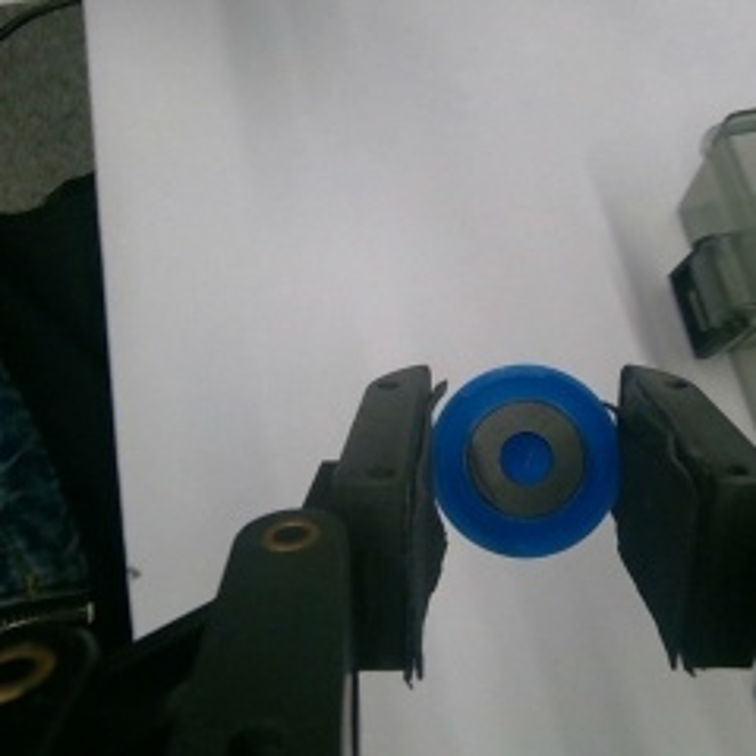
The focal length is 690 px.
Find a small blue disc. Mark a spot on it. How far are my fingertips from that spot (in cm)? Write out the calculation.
Where the fingertips would meet: pixel (519, 417), depth ≈ 11.2 cm
Small blue disc: pixel (524, 429), depth ≈ 8.7 cm
Ahead = object depth - fingertip depth = 8.7 - 11.2 = -2.5 cm
Right of the fingertips ≈ -0.1 cm
Down from the fingertips ≈ 0.0 cm
Total distance = sqrt(ahead^2 + right^2 + down^2) = sqrt((-2.5)^2 + (-0.1)^2 + 0.0^2) = 2.5 cm
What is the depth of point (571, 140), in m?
0.22
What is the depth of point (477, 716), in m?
0.17
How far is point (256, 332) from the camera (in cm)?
19.6
